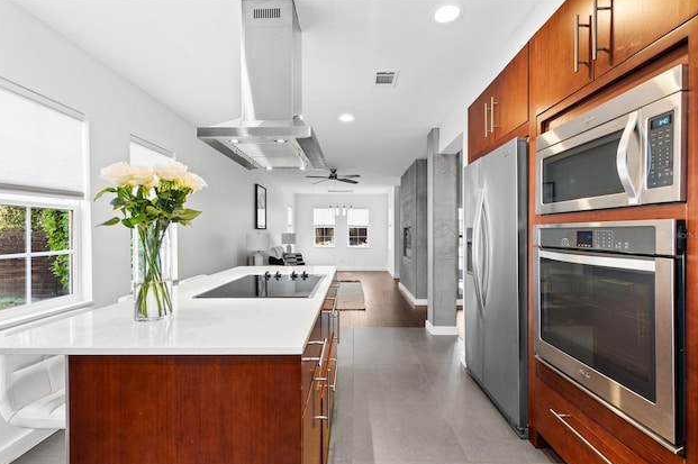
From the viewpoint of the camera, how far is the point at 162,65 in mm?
2829

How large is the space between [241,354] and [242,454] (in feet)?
1.08

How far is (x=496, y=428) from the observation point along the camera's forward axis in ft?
7.78

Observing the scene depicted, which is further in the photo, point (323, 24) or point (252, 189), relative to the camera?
point (252, 189)

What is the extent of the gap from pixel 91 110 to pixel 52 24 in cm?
59

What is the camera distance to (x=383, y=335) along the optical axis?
4505 millimetres

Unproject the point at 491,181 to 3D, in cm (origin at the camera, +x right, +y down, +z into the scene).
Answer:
(99, -35, 252)

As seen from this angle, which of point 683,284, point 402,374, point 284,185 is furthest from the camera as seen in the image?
point 284,185

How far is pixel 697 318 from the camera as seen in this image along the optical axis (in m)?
1.10

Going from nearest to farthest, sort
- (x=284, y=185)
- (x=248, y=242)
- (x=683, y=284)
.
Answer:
(x=683, y=284), (x=248, y=242), (x=284, y=185)

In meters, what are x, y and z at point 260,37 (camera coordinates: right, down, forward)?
(-0.51, -1.11, 2.06)

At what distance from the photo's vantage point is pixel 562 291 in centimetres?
180

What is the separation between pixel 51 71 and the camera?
2.35m

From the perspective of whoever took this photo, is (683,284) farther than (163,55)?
No

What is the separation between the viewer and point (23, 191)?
2.17m

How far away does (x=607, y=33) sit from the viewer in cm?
146

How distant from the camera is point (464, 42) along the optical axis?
8.13 feet

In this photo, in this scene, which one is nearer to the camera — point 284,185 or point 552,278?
point 552,278

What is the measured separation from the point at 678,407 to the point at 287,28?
2365 mm

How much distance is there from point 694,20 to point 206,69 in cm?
287

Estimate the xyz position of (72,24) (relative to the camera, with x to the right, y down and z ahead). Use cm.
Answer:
(-175, -132, 229)

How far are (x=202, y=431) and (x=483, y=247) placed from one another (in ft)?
7.07

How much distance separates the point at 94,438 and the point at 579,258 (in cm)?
199
